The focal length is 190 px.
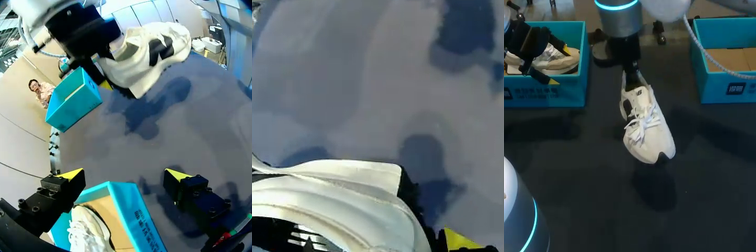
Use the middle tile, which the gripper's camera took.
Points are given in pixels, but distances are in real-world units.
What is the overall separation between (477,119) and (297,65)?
0.347 meters

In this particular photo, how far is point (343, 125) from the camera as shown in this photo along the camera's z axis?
12.56 inches

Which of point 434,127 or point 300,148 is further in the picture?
point 300,148

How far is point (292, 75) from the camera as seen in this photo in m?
0.354

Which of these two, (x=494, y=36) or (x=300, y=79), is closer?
(x=494, y=36)

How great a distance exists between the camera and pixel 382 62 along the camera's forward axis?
0.310 meters

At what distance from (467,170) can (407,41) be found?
0.234 meters

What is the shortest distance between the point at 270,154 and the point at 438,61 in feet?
1.195

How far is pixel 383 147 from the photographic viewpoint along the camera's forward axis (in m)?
0.301

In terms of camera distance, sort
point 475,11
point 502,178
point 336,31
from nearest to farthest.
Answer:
point 502,178 < point 475,11 < point 336,31

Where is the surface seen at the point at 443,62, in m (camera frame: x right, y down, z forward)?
(0.099, -0.104, 0.286)

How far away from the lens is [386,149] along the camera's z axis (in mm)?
300

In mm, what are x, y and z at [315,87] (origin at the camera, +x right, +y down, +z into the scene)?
(-116, -72, 338)

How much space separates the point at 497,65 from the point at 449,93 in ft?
0.322

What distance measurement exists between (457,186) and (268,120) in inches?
15.17

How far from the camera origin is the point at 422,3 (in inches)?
11.90

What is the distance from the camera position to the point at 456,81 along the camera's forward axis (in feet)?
0.916

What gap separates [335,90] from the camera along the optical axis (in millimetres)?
327

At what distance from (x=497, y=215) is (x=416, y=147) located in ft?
0.595

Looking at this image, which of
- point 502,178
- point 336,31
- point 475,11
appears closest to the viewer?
point 502,178

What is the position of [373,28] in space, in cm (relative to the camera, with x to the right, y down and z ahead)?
(-1.8, -17.5, 31.9)

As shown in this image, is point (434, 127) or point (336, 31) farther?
point (336, 31)

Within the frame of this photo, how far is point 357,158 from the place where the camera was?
31.1 cm
